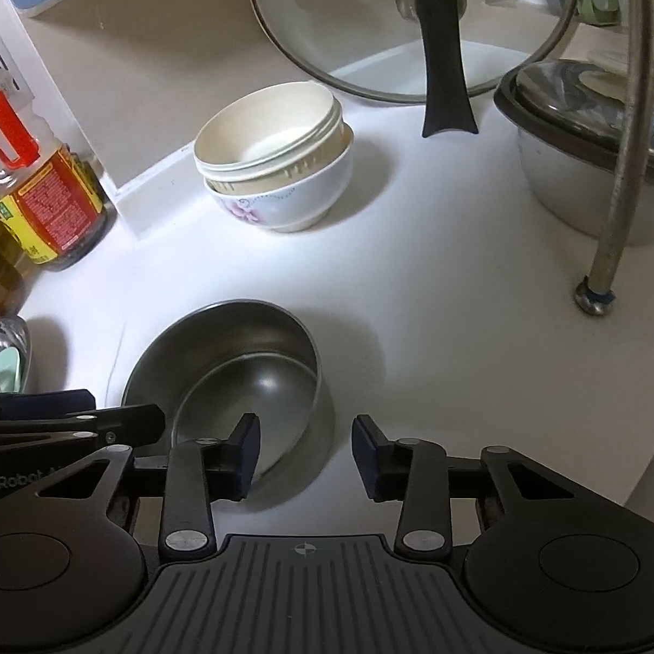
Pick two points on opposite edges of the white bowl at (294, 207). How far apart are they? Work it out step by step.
Actual size ~ 9.7 cm
Edge pixels: (231, 214), (353, 165)
Apparent size = sqrt((353 - 231)**2 + (214 - 165)**2) = 131 px
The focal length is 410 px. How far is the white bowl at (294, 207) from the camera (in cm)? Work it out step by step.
Depth = focal length * actual size / apparent size = 410 * 9.7 / 131 = 30.4 cm
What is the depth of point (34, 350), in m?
0.348
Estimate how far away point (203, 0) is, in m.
0.287
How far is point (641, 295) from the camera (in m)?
0.203
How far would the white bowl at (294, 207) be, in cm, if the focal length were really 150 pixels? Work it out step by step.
Depth = focal length * actual size / apparent size = 150 * 9.7 / 131 = 11.1 cm
